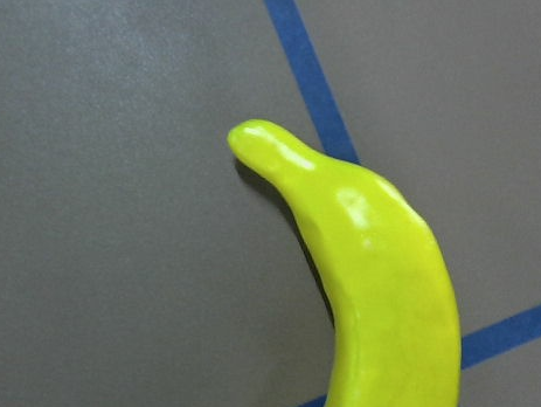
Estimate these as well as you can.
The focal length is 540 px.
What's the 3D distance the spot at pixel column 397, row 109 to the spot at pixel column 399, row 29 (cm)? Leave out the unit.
2.8
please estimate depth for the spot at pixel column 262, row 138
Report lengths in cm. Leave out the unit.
17.5
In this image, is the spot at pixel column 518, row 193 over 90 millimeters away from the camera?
Yes
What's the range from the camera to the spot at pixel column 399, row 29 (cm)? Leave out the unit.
19.4
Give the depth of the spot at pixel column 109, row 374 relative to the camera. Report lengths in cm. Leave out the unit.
17.1
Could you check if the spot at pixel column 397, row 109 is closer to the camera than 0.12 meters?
No
